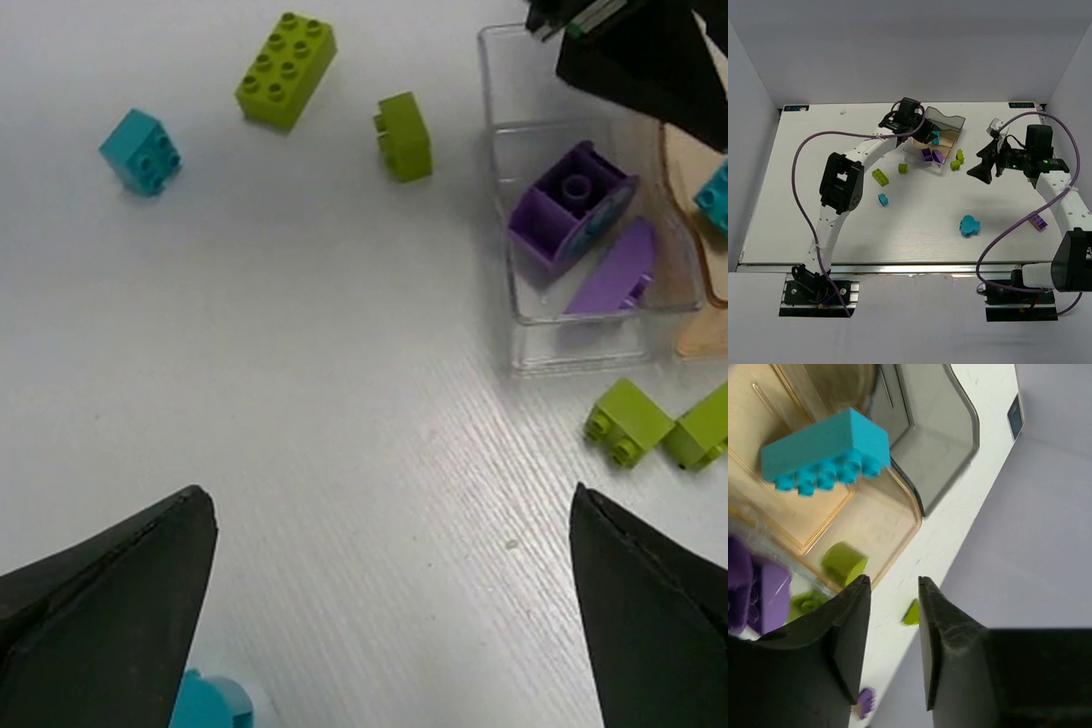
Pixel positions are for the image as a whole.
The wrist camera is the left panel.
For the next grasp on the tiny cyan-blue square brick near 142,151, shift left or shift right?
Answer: I'd say left.
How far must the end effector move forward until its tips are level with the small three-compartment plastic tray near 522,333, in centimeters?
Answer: It's 14.9 cm.
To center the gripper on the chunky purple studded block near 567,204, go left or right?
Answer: Easy: right.
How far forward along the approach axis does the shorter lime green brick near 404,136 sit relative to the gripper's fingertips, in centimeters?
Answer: Something like 26.8 cm.
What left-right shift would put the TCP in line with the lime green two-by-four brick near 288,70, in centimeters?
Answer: For the lime green two-by-four brick near 288,70: 7.1 cm left.
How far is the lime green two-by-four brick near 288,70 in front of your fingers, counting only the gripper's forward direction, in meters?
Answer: Approximately 0.329 m.
